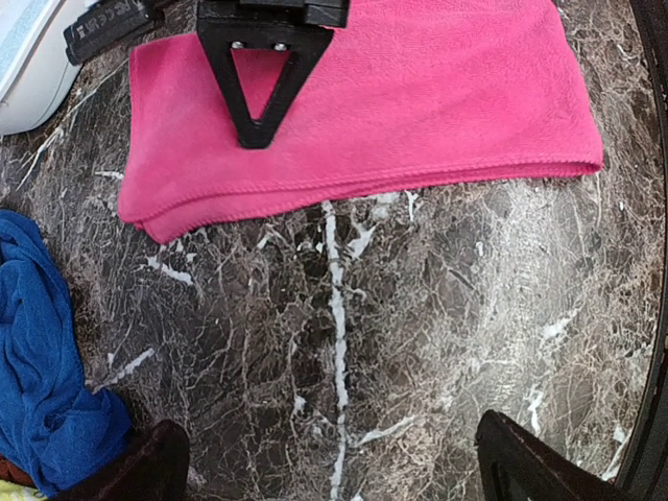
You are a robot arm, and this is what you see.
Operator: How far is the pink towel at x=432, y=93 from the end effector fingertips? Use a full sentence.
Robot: The gap from the gripper tips to the pink towel at x=432, y=93 is around 7.5 in.
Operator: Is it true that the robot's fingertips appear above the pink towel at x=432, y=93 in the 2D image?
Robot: No.
